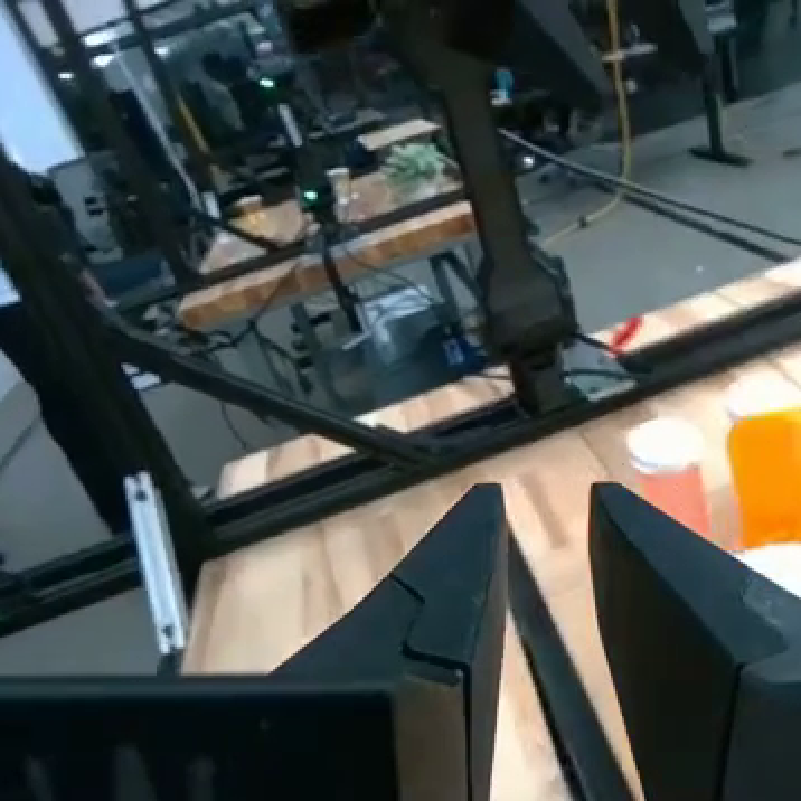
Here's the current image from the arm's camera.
Find the true width of the white cap near [663, 439]. Reply in plain English.
Somewhere near 0.028 m.
